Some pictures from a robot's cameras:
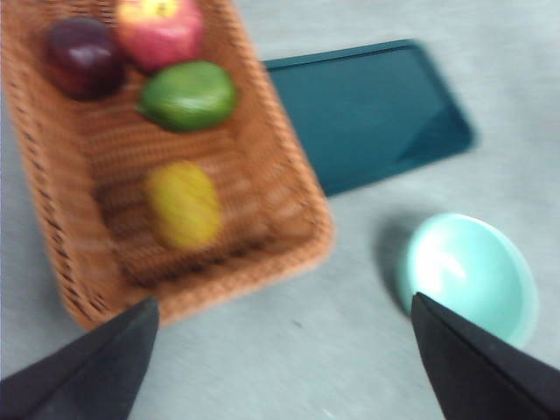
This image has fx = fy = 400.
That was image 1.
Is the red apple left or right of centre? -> Left
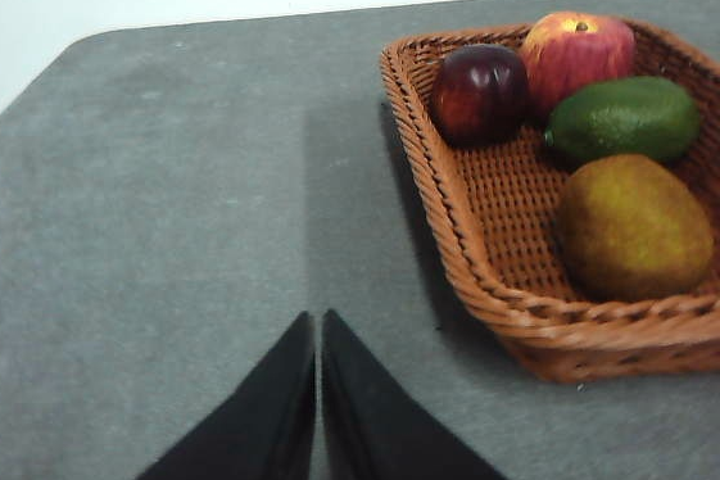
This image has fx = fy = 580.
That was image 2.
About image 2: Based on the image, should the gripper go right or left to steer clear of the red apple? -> Left
